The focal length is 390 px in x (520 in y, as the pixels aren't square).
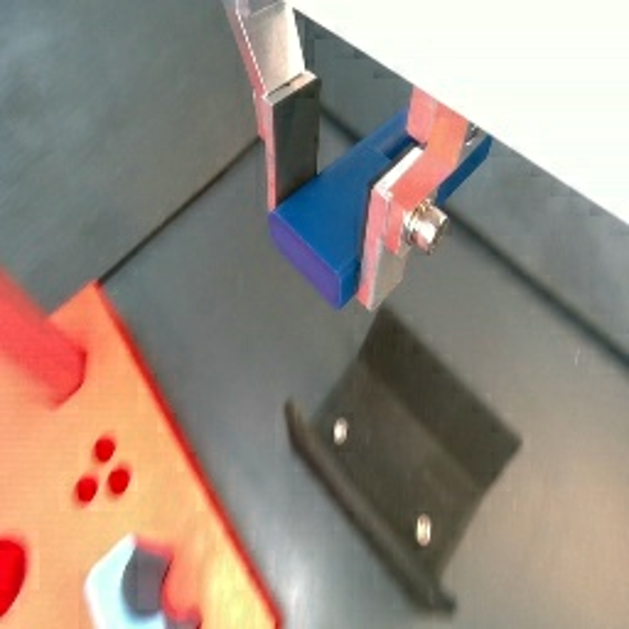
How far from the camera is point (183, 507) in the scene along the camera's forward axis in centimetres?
23.2

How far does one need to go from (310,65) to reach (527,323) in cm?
30.1

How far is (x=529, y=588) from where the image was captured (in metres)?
0.254

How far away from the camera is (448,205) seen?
0.364m

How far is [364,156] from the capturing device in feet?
0.536

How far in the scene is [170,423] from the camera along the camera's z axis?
267 mm

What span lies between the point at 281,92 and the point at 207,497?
0.187 meters

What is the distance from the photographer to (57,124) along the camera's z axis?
12.59 inches

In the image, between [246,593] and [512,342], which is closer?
[246,593]

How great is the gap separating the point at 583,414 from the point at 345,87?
12.53 inches

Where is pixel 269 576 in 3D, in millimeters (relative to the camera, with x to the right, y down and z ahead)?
(-26, 133, 262)

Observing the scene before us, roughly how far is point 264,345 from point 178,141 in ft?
0.574

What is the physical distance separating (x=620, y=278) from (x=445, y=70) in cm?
32.0

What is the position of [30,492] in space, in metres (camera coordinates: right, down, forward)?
(-0.173, 0.082, 0.238)

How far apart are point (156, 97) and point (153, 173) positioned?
2.06 inches

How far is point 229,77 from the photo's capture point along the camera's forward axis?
0.388 meters

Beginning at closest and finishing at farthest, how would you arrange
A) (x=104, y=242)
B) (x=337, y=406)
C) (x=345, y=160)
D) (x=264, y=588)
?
(x=345, y=160) → (x=264, y=588) → (x=337, y=406) → (x=104, y=242)

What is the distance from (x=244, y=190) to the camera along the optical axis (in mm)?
394

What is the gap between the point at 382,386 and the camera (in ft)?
0.994

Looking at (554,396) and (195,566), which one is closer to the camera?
(195,566)

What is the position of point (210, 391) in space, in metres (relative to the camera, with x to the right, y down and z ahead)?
(-0.079, 0.046, 0.314)

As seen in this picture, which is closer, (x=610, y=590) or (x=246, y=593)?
(x=246, y=593)

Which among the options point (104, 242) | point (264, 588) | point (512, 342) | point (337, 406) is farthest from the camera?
point (104, 242)
